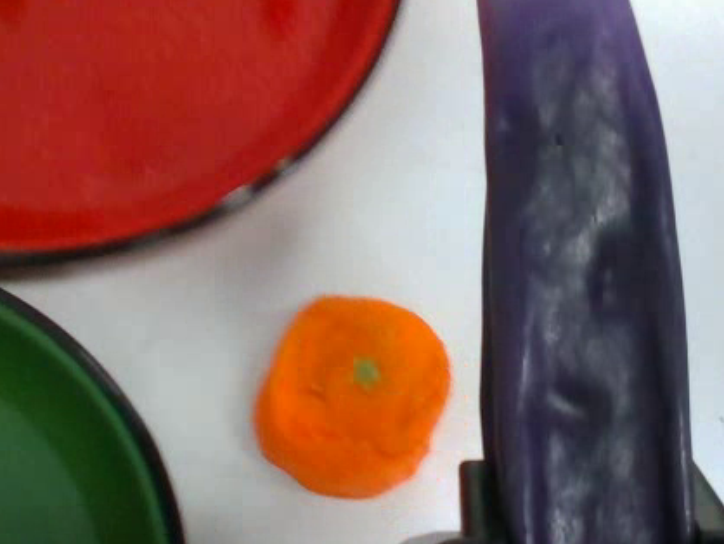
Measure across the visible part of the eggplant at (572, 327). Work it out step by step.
Physical span ≈ 3.2 cm
Edge pixels: (483, 331), (684, 322)
Span in pixels = sqrt((684 - 483)^2 + (331 - 322)^2) = 201 px
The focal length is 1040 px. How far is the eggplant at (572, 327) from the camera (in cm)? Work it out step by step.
Depth = focal length * physical span / span in pixels = 1040 * 3.2 / 201 = 16.6 cm
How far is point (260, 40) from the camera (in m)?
0.363
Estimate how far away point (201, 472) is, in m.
0.341
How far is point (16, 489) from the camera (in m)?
0.318
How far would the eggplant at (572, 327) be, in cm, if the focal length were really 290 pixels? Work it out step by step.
Depth = focal length * physical span / span in pixels = 290 * 3.2 / 201 = 4.6 cm
